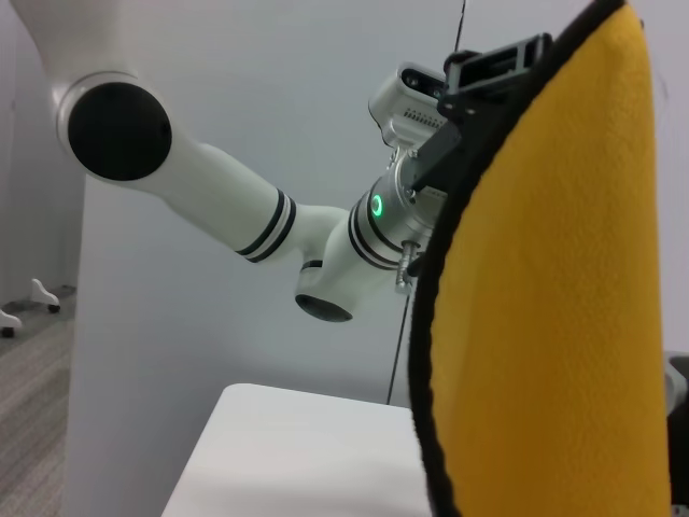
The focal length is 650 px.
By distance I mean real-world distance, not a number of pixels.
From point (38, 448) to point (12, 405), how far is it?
326 millimetres

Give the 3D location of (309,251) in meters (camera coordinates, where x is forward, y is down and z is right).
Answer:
(0.521, -0.007, -0.034)

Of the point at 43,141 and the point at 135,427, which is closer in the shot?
the point at 135,427

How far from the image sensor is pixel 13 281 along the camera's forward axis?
3260 millimetres

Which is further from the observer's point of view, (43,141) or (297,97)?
(43,141)

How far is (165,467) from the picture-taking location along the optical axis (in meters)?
0.86

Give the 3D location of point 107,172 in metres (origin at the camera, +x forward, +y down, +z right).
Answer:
(0.413, -0.055, -0.154)

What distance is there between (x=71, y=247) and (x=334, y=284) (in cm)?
364.4

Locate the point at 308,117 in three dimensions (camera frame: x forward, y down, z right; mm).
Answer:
(749, -163, -50)

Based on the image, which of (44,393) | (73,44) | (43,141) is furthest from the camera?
(43,141)

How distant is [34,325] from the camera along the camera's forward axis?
3.11 m

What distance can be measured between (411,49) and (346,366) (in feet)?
1.29

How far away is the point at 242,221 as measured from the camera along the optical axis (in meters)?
0.48

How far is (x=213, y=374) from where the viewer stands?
2.728ft

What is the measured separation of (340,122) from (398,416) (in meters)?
0.36

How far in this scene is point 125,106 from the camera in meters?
0.41

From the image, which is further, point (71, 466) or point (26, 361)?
point (26, 361)

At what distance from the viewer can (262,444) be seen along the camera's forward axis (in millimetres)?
678

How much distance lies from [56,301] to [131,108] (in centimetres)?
337.3

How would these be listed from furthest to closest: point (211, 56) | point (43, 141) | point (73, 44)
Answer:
point (43, 141)
point (211, 56)
point (73, 44)

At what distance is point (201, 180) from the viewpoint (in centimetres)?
45.5

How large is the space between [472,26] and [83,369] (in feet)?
2.04

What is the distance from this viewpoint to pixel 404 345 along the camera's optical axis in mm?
822
